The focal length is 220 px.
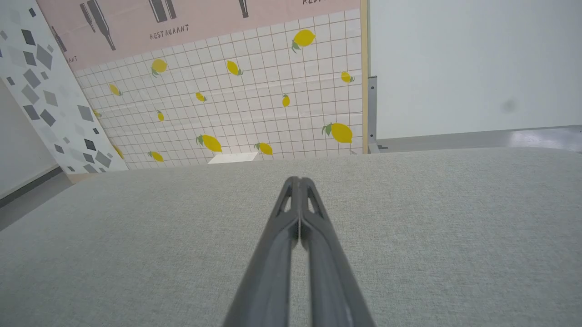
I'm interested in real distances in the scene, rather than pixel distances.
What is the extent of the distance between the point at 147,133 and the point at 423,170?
1.175 metres

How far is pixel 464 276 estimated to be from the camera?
180mm

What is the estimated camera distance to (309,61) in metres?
0.780

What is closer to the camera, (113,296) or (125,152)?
(113,296)

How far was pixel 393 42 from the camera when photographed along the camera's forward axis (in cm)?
85.4

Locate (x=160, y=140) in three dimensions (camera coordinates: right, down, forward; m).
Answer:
(-0.637, -0.111, 1.081)

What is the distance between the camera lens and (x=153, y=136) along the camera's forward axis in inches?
42.42

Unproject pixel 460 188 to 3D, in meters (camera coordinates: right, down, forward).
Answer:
(0.208, 0.032, 0.272)

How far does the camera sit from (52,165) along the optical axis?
160.3 cm

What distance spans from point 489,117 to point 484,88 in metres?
0.130

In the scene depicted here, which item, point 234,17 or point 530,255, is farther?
point 234,17

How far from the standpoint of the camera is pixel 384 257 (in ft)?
0.681

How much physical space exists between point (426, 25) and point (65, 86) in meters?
1.589

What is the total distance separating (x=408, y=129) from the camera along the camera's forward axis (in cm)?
101.1

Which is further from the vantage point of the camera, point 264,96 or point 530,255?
point 264,96

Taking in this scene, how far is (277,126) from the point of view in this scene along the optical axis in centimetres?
92.9

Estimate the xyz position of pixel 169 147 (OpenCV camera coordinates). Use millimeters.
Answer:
(-599, -75, 1099)

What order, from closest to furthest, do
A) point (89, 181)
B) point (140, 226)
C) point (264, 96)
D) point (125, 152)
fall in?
point (140, 226) < point (89, 181) < point (264, 96) < point (125, 152)

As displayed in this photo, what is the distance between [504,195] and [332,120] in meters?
0.656

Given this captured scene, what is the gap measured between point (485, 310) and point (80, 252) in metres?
0.446

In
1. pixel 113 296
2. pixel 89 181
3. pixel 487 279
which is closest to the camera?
pixel 487 279

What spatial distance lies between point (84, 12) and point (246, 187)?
3.545 feet

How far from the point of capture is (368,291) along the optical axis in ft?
0.604
